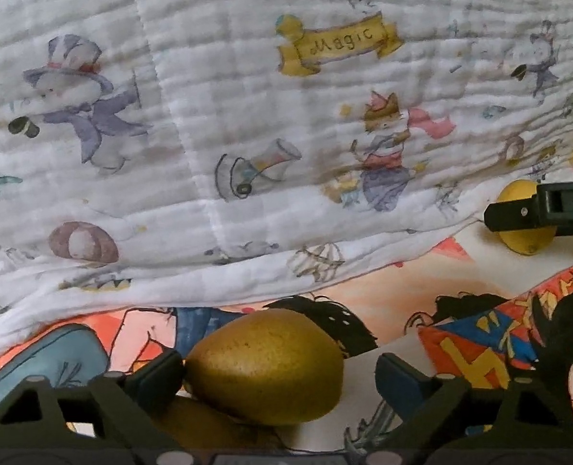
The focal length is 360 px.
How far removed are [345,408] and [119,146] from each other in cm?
17.2

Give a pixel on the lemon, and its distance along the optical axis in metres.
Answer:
(529, 241), 0.226 metres

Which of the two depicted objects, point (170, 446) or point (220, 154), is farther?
point (220, 154)

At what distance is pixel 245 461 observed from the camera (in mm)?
55

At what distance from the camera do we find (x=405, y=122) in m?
0.20

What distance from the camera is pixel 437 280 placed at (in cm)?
22.9

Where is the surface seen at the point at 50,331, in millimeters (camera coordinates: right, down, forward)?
(-145, 57, 176)

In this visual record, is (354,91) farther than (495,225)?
No

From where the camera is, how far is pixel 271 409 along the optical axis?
12.5 centimetres

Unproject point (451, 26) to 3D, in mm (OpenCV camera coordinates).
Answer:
(98, -127, 171)

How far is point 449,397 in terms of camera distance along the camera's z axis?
0.08 m

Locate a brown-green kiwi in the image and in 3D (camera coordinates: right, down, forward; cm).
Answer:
[269, 368], at (-0.6, 5.0, 12.5)

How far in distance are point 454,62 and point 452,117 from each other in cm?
3.8

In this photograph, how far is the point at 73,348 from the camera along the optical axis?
172 mm

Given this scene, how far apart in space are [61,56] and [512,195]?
29.2 centimetres

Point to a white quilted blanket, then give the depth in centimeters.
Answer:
(180, 106), 15.4 centimeters

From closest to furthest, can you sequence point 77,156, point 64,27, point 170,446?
1. point 170,446
2. point 64,27
3. point 77,156

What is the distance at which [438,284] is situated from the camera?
226mm

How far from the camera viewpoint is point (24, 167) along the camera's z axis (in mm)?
143

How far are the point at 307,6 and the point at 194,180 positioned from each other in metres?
0.10
